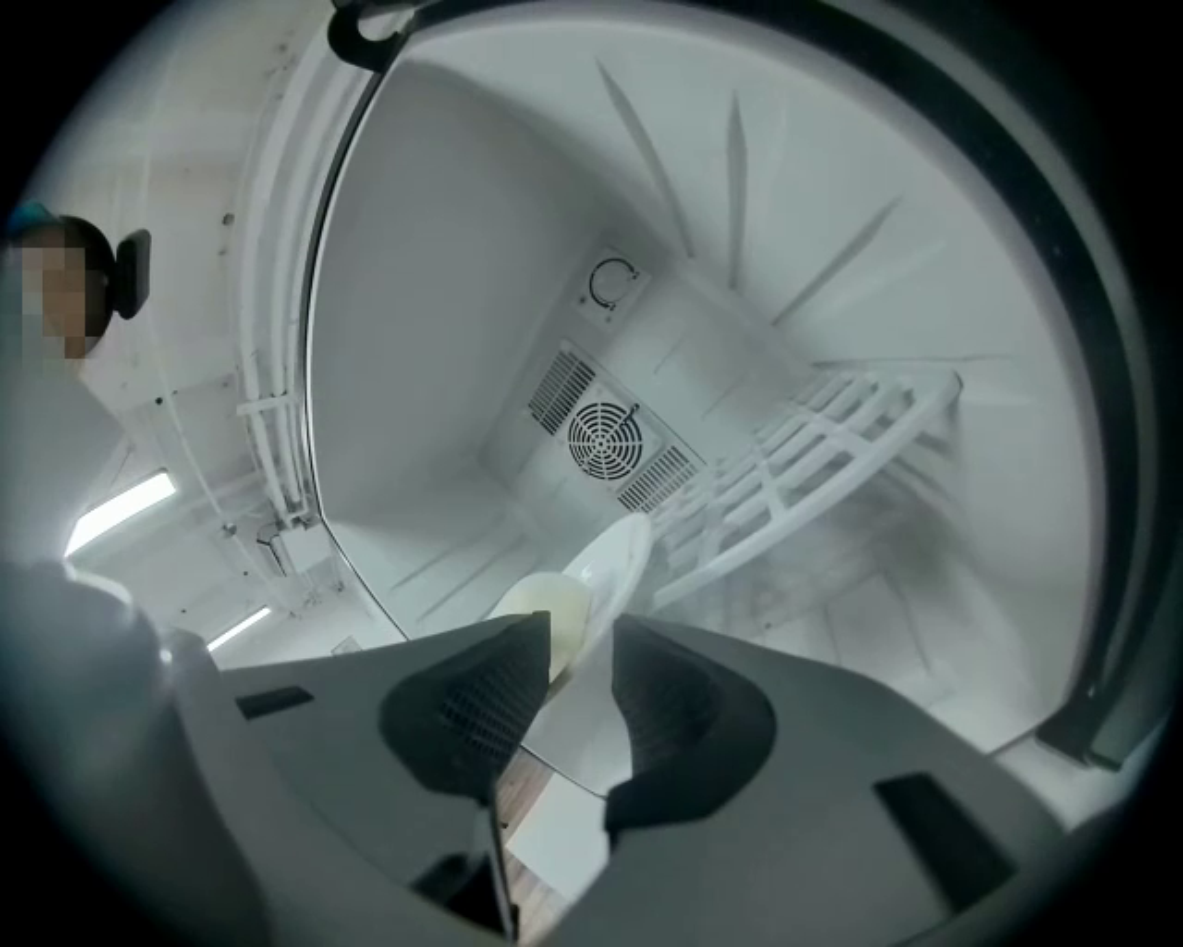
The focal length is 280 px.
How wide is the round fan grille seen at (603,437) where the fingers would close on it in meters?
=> 0.077 meters
